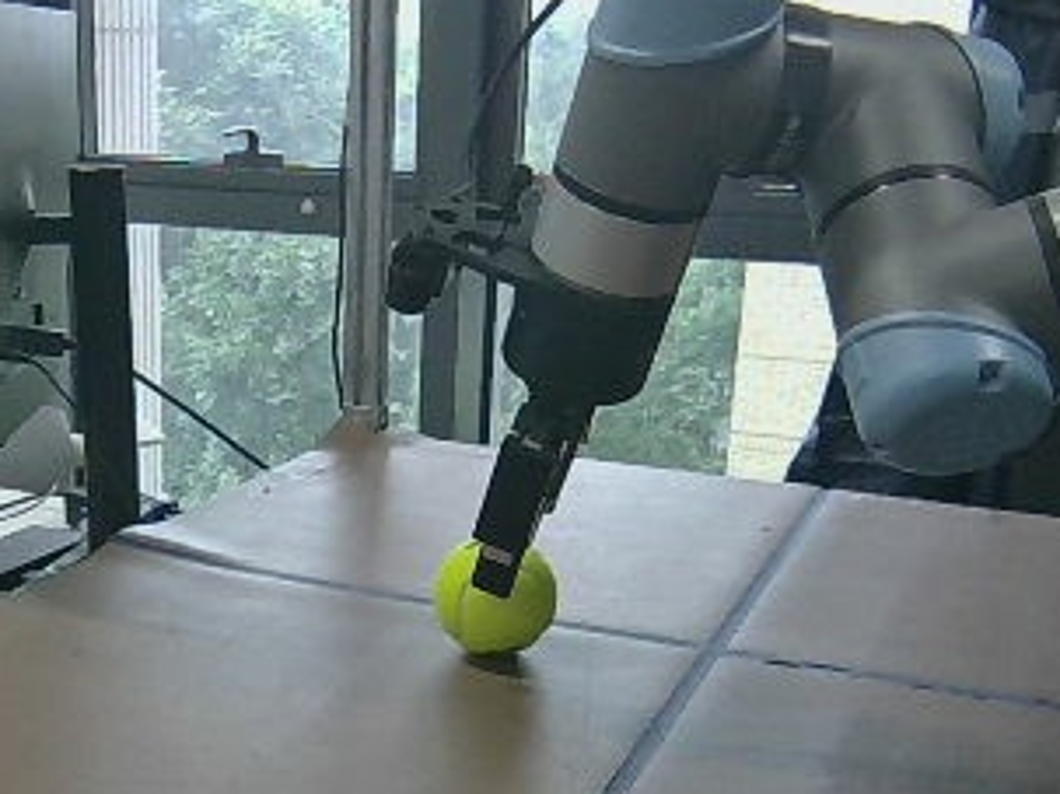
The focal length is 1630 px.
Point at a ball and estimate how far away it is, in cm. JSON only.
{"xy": [484, 624], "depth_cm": 87.2}
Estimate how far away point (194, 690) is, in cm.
85.4
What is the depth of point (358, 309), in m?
1.372
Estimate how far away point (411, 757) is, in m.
0.775
